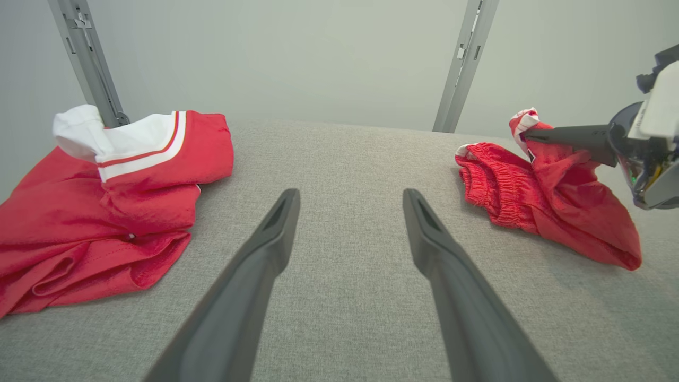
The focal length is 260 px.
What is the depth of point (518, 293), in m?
0.214
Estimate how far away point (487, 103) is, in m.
0.758
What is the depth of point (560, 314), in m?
0.203
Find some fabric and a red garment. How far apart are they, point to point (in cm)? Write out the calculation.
Fabric: pixel (352, 330), depth ≈ 18.7 cm
Red garment: pixel (543, 197), depth ≈ 25.1 cm
Offset in the image plane ≈ 21.5 cm
Depth offset = 25.1 - 18.7 = 6.4 cm
Total distance = sqrt(offset in the image plane^2 + depth offset^2) = sqrt(21.5^2 + 6.4^2) = 22.4 cm
